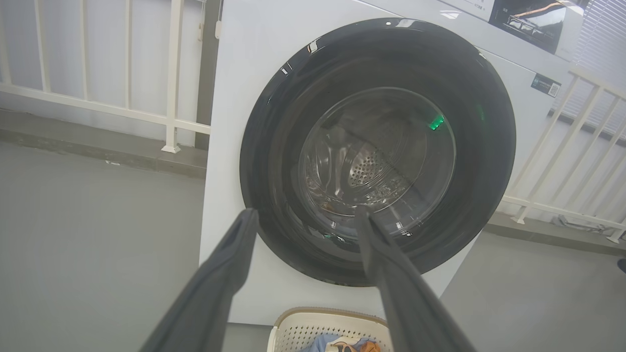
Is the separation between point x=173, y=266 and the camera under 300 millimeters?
No.
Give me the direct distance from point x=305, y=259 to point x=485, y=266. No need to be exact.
1005 millimeters.
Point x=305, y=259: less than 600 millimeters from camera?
Yes.
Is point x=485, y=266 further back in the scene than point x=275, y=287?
Yes.
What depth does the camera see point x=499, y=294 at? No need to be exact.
925 millimeters.
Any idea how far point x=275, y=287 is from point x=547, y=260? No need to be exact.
1468 millimeters.
